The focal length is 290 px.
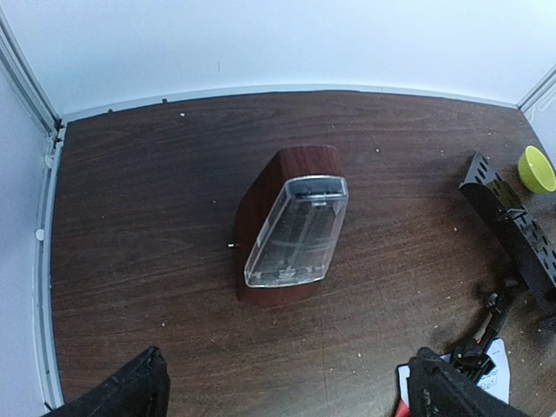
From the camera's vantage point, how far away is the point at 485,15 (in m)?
0.373

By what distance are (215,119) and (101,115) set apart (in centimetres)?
19.5

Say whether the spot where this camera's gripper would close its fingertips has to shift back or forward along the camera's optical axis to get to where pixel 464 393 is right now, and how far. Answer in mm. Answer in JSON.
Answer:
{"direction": "back", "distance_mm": 34}

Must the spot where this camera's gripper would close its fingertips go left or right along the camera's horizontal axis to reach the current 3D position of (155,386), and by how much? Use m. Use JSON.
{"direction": "left", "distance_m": 0.046}

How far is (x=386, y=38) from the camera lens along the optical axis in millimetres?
421

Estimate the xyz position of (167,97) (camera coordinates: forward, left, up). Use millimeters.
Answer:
(435, 198, 200)

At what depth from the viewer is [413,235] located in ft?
1.291

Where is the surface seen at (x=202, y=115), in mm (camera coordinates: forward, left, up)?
(416, 126, 156)

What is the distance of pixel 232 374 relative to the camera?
0.941ft

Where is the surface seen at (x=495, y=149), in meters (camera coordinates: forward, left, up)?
(0.518, -0.463, 0.149)

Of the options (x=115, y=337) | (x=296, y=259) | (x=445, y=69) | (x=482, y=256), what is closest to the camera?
(x=296, y=259)

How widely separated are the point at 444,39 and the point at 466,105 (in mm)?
193

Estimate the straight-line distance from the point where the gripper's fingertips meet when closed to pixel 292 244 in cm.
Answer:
11.7

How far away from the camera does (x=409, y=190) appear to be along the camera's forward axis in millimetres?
423

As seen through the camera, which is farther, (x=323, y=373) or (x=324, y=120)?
(x=324, y=120)

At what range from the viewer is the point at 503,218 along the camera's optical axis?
32.9cm

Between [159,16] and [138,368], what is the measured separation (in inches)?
16.32

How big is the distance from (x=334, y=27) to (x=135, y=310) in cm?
48.5

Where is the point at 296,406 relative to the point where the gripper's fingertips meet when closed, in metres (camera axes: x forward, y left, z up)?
(0.189, -0.012, -0.159)

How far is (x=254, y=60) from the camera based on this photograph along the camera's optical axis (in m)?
0.421

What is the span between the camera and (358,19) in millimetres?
380

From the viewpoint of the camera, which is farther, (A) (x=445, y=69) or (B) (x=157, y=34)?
(A) (x=445, y=69)

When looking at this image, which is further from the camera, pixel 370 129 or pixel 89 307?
pixel 370 129

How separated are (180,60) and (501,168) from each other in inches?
25.35

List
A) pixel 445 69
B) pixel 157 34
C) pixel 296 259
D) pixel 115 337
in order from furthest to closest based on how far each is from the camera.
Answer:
pixel 445 69, pixel 157 34, pixel 115 337, pixel 296 259

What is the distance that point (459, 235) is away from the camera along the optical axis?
1.341 feet

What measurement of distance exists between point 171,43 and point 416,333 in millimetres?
527
